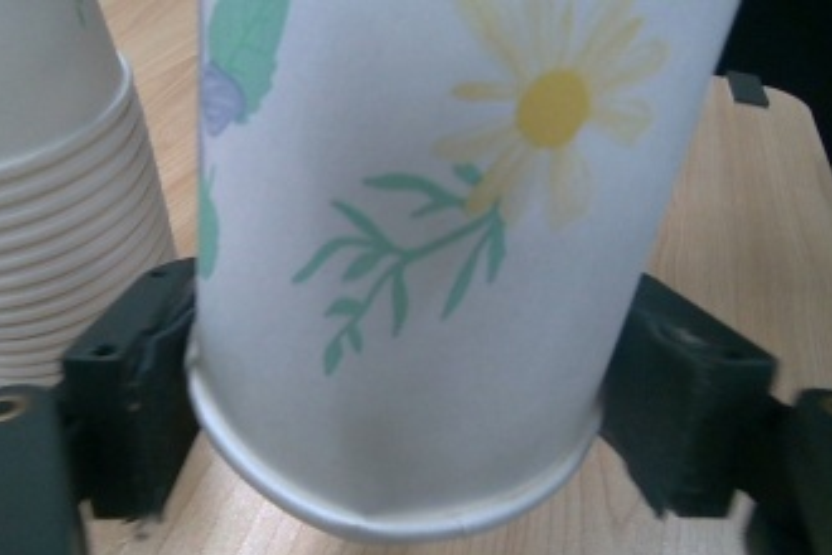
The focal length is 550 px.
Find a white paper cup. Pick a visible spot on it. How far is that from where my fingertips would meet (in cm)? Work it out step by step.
Where the fingertips would meet: pixel (406, 312), depth ≈ 11.2 cm
White paper cup: pixel (444, 140), depth ≈ 5.3 cm
Forward = object depth − fingertip depth = 5.3 − 11.2 = -5.9 cm
Right of the fingertips ≈ -0.1 cm
Down from the fingertips ≈ -1.8 cm
Distance = √(forward² + right² + down²) = √((-5.9)² + (-0.1)² + (-1.8)²) = 6.2 cm
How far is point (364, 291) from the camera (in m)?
0.060
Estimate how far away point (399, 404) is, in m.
0.067
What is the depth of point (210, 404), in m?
0.080
